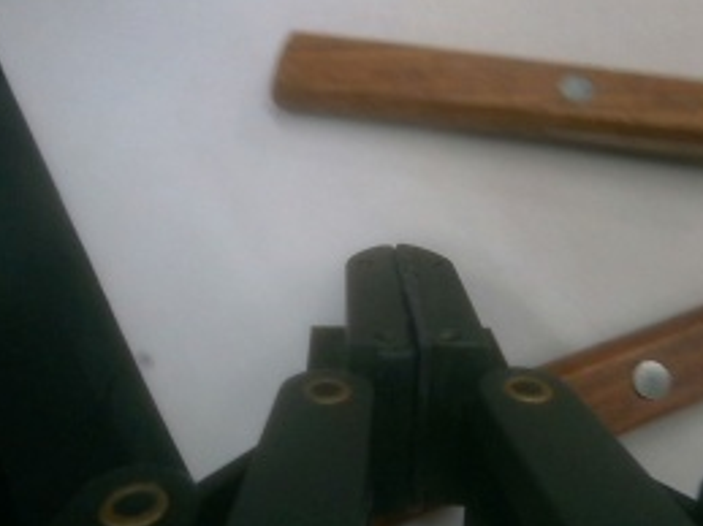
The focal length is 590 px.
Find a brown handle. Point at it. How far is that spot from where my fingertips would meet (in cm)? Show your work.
Where the fingertips would meet: at (387, 286), depth ≈ 11.2 cm
Brown handle: at (492, 96), depth ≈ 11.4 cm
Ahead = object depth - fingertip depth = 11.4 - 11.2 = 0.2 cm
Right of the fingertips ≈ 2.1 cm
Down from the fingertips ≈ -3.7 cm
Total distance = sqrt(ahead^2 + right^2 + down^2) = sqrt(0.2^2 + 2.1^2 + (-3.7)^2) = 4.3 cm
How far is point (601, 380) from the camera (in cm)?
9.3
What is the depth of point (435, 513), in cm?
8.8
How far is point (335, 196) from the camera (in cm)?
12.4
